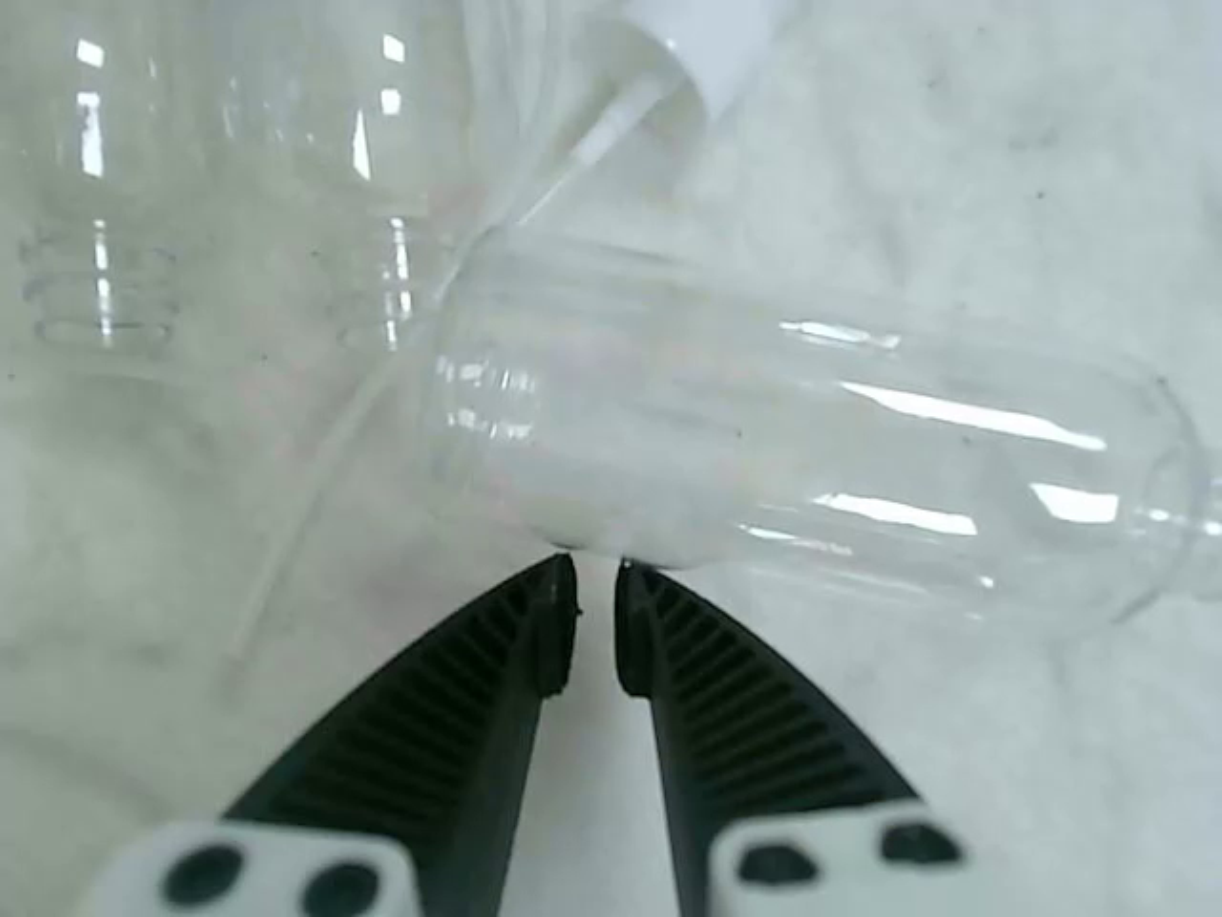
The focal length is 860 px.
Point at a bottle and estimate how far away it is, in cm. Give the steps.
Position in the image: (634, 409)
Edges: (804, 567), (853, 320)
Size in the image = sqrt((853 - 804)**2 + (567 - 320)**2) = 252 px
Physical size ~ 4.1 cm
Distance from the camera = focal length * physical size / size in the image = 860 * 4.1 / 252 = 14.0 cm
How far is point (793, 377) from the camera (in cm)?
13.8
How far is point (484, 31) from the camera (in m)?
0.145
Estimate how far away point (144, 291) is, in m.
0.142
